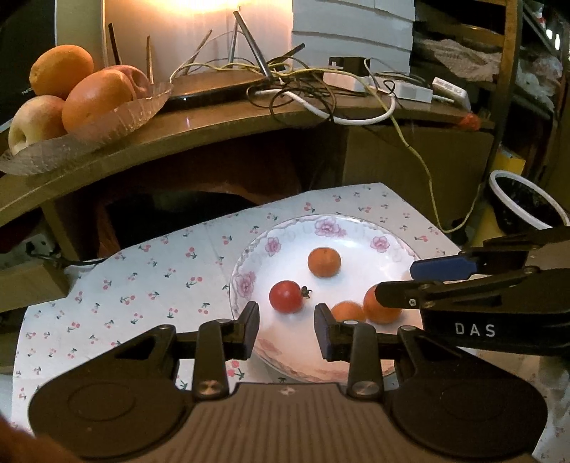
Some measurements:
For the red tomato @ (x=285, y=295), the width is 2.9 centimetres.
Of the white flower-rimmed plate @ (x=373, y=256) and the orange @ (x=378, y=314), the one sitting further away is the white flower-rimmed plate.
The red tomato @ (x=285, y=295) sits 21.8 centimetres from the camera.
